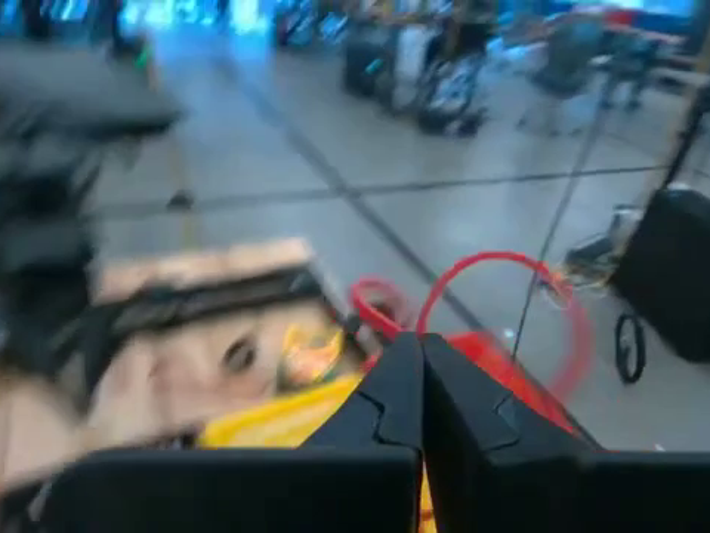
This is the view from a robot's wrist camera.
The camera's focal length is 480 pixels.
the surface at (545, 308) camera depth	2.29 meters.
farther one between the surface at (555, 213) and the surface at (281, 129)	The surface at (281, 129).
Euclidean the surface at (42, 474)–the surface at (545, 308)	2.19 meters.
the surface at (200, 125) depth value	3.94 meters.
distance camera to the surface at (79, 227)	0.38 meters.
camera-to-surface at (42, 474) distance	0.47 meters.
